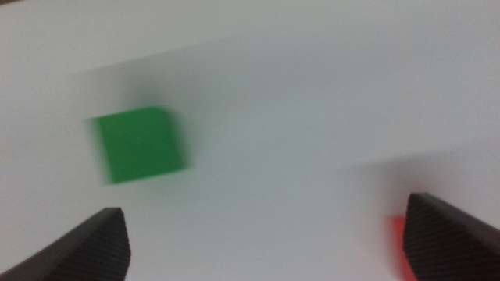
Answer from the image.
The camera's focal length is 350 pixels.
Compute the distance along the gripper's forward axis from the finger tips to the green cube at 139,136.
1. 1.3 centimetres
2. 6.2 centimetres
3. 13.5 centimetres
4. 2.8 centimetres
-> 3
How far must I translate sideways so my jaws align with the green cube at 139,136?
1. left: 8.2 centimetres
2. right: 8.2 centimetres
-> 1
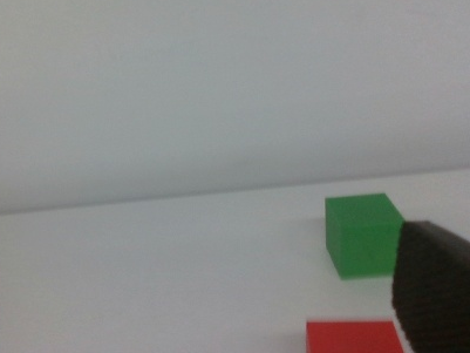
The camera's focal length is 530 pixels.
Compute the distance along the gripper's forward axis from the finger tips to the green cube at 363,217.
1. 13.6 centimetres
2. 27.4 centimetres
3. 55.2 centimetres
-> 2
How far must I translate sideways so my jaws align with the green cube at 363,217?
1. right: 15.1 centimetres
2. left: 15.1 centimetres
-> 1
